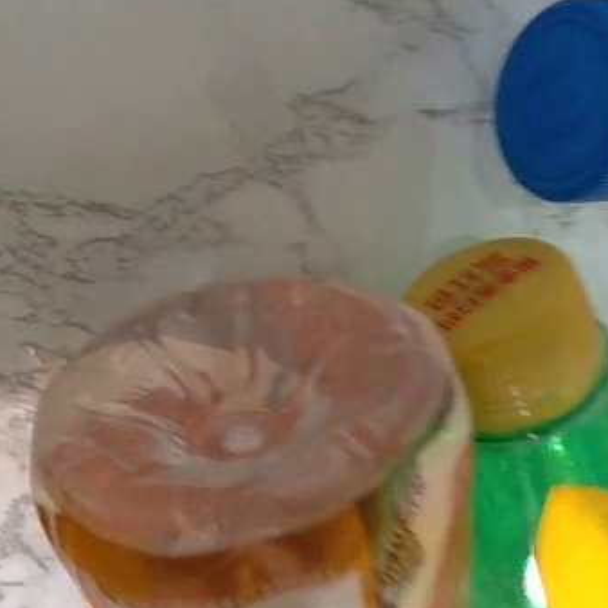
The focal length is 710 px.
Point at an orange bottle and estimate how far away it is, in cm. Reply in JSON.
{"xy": [256, 452], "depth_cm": 8.9}
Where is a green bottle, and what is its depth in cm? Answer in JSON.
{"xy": [560, 418], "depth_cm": 10.7}
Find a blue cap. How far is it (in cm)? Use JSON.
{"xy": [607, 85], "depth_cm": 10.2}
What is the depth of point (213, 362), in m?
0.106
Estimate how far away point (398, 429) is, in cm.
8.8
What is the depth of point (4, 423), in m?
0.122
